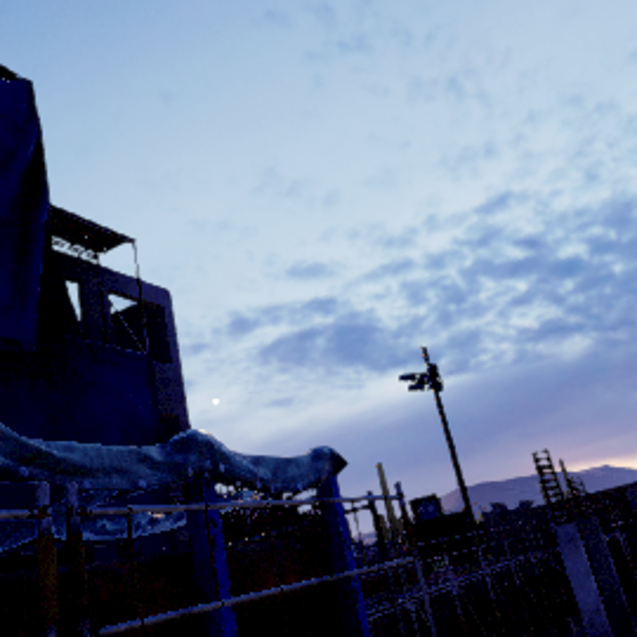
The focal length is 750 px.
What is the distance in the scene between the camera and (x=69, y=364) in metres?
19.7

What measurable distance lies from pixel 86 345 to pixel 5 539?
15.8 metres

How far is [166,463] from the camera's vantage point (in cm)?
465

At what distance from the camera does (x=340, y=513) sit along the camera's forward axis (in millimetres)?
6492

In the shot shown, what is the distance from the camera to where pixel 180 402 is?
26.6 metres

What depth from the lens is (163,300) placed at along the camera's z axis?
27673mm

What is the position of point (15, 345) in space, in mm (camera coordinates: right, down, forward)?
(-6890, 523, 17552)

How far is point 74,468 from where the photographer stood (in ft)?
12.9

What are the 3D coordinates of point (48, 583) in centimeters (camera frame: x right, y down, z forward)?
(-109, 105, 320)

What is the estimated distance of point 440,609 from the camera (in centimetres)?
2780

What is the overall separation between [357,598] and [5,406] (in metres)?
13.4

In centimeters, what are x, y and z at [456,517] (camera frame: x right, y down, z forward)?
(782, 1097, 4363)

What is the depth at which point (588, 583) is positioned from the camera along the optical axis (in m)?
23.0

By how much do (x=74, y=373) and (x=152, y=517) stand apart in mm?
13323

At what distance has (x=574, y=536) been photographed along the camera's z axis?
23404mm
